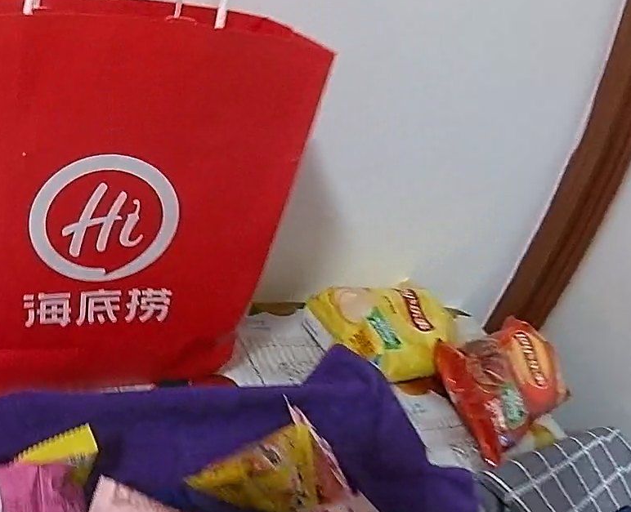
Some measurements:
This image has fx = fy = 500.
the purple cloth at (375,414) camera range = 0.381 meters
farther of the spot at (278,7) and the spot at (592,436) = The spot at (592,436)
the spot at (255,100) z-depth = 0.265 meters
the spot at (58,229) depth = 0.252 meters
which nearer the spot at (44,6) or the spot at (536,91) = The spot at (44,6)
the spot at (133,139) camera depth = 0.244 meters
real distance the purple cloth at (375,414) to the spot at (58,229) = 0.269 meters
